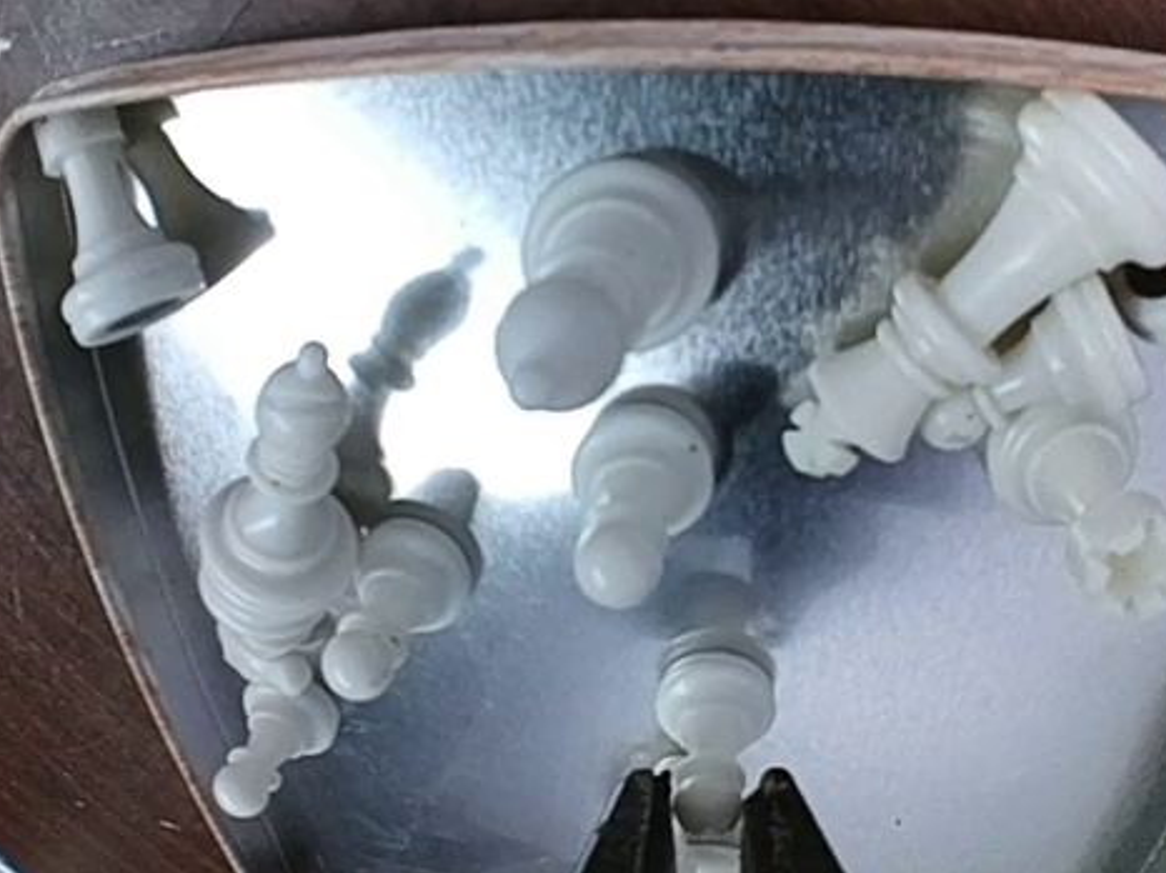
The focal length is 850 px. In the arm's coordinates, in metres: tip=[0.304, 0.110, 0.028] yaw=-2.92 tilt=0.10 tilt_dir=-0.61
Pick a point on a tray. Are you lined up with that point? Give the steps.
Tray: pixel (1027, 766)
Going straight down, the gripper lands at: (707, 803)
Gap right in the picture ≈ 0.048 m
Gap up in the picture ≈ -0.016 m, ignoring height (the point only appears above the landing spot because of the viewpoint)
Picture right, in the arm's axes = (cos(yaw), sin(yaw)) = (cos(-2.92), sin(-2.92)) = (-0.976, -0.220)
Picture up, in the arm's axes = (-sin(yaw), cos(yaw)) = (0.220, -0.976)
Move = gap right × picture right + gap up × picture up = 0.048 × (-0.976, -0.220) + (-0.016) × (0.220, -0.976) = (-0.050, 0.005) m
Target = tip + move = (0.304, 0.110) + (-0.050, 0.005) = (0.254, 0.115) m
Distance to move = √((-0.050)² + 0.005²) = 0.050 m
Lined up (within 0.02 m)? 0.050 ≥ 0.02, so no
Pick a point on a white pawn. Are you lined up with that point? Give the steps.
White pawn: pixel (138, 278)
Going straight down, the gripper lands at: (707, 803)
Gap right in the picture ≈ -0.060 m
Gap up in the picture ≈ 0.065 m
Picture right, in the arm's axes = (cos(yaw), sin(yaw)) = (cos(-2.92), sin(-2.92)) = (-0.976, -0.220)
Picture up, in the arm's axes = (-sin(yaw), cos(yaw)) = (0.220, -0.976)
Move = gap right × picture right + gap up × picture up = -0.060 × (-0.976, -0.220) + 0.065 × (0.220, -0.976) = (0.073, -0.050) m
Target = tip + move = (0.304, 0.110) + (0.073, -0.050) = (0.377, 0.060) m
Distance to move = √(0.073² + (-0.050)²) = 0.088 m
Lined up (within 0.02 m)? 0.088 ≥ 0.02, so no
